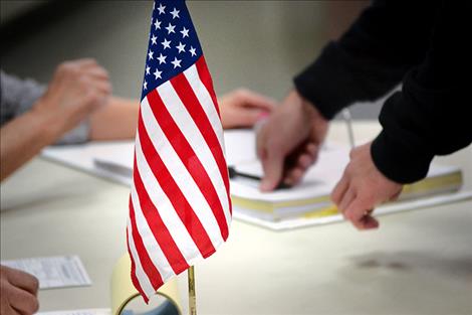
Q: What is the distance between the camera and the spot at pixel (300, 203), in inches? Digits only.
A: 66.3
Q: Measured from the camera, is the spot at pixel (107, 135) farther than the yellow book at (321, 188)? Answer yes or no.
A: yes
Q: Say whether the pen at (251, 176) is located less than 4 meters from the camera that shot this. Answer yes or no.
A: yes
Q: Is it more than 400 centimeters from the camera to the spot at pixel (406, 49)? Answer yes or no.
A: no
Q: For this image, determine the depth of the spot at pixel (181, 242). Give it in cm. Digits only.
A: 123.4
